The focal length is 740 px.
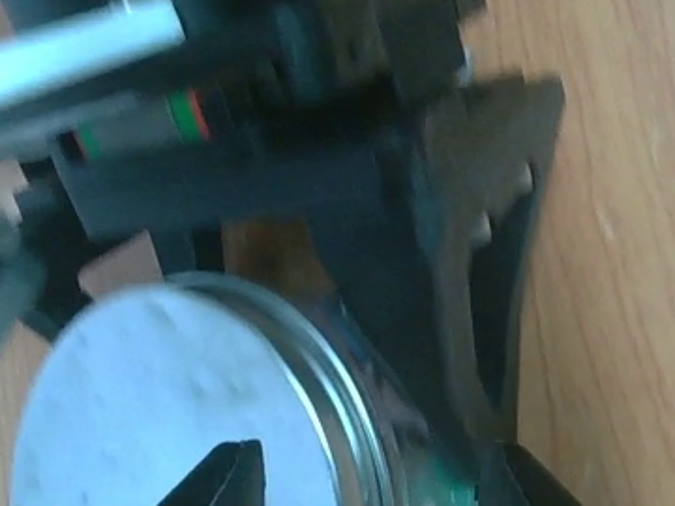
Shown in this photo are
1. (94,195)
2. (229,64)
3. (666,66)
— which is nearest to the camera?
(229,64)

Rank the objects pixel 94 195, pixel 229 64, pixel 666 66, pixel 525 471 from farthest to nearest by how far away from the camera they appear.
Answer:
pixel 666 66
pixel 94 195
pixel 229 64
pixel 525 471

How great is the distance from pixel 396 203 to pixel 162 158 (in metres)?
0.040

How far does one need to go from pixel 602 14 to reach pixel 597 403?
0.087 m

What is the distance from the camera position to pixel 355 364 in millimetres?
124

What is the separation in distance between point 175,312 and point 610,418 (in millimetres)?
94

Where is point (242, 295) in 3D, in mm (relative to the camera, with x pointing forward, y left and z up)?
(131, 17, -7)

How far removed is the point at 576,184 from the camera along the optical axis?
16.2 centimetres

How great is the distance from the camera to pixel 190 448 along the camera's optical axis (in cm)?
13.0

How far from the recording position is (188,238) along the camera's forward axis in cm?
16.6

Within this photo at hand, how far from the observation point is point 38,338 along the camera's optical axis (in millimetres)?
255

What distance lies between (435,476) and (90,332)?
2.80 inches

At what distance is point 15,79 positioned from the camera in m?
0.094

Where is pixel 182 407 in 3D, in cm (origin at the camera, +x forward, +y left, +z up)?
(13.1, 2.7, -2.7)

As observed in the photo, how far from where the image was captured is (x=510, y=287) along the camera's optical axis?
0.144 meters

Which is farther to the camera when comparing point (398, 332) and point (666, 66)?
point (666, 66)

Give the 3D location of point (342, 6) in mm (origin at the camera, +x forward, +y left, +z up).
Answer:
(99, -1, 34)

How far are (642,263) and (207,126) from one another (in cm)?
9.8

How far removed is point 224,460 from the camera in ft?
0.284

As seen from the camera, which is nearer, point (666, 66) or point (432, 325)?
point (432, 325)

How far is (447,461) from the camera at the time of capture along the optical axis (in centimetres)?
14.1

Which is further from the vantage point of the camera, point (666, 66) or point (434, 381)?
point (666, 66)

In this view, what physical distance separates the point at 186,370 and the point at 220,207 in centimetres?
3.4
